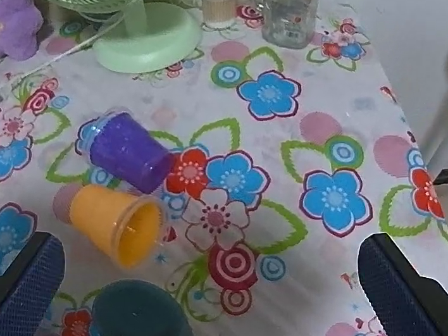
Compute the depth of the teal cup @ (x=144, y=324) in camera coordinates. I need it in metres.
about 0.233 m
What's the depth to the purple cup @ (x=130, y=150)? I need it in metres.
about 0.397 m
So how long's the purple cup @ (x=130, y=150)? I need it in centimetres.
about 8.7 cm
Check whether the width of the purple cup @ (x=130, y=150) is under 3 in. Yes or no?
yes
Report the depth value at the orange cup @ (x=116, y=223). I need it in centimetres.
about 32.6 cm
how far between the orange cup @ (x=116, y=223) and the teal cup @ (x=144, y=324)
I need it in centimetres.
about 11.1 cm
